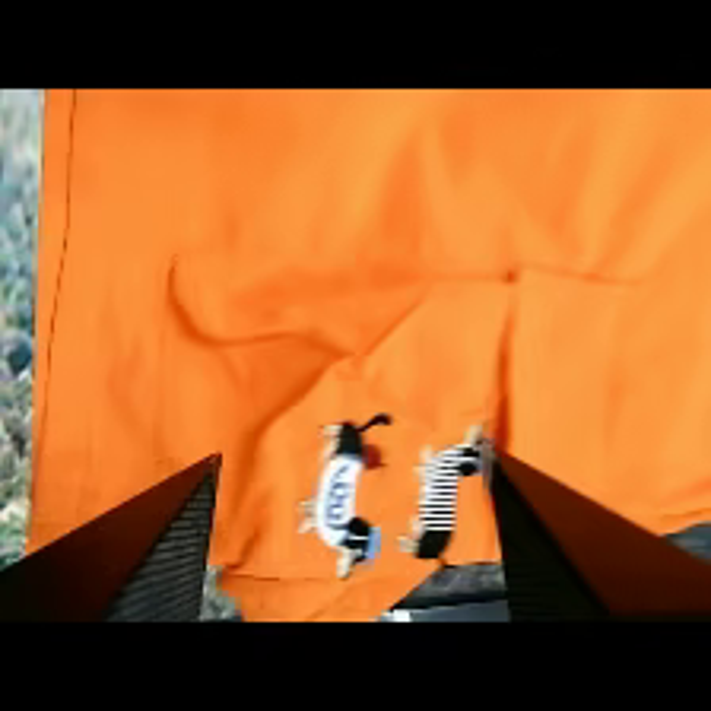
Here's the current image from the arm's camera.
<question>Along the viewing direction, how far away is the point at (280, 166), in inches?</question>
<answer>Roughly 9.6 in</answer>
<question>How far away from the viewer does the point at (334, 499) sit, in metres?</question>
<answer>Roughly 0.276 m</answer>
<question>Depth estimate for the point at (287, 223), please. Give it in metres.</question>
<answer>Roughly 0.247 m</answer>
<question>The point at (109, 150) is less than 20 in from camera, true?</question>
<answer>Yes</answer>
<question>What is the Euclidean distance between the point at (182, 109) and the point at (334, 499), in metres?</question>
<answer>Roughly 0.142 m</answer>
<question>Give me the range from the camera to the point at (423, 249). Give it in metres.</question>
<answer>Roughly 0.267 m</answer>
